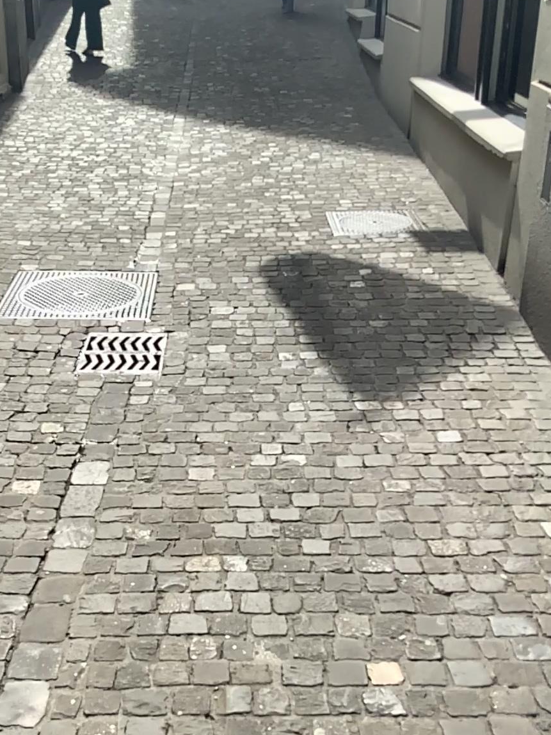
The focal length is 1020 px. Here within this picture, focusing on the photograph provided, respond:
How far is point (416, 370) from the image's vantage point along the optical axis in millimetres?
4436

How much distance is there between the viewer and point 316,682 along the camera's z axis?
7.94 feet

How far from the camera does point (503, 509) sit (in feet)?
10.7

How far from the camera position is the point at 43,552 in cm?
295

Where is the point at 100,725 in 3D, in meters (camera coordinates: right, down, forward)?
(-0.40, 0.81, 2.25)

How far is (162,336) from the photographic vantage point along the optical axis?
4.73 m

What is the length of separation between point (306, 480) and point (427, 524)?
0.46 metres

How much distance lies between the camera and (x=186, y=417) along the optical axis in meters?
3.92

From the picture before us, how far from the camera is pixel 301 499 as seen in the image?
10.8 feet

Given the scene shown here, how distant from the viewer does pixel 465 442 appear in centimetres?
374

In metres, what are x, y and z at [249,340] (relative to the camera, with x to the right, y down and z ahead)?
(-0.12, -0.12, 4.71)

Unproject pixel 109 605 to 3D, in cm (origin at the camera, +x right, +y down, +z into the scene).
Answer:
(-45, 65, 271)

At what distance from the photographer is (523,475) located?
11.4ft
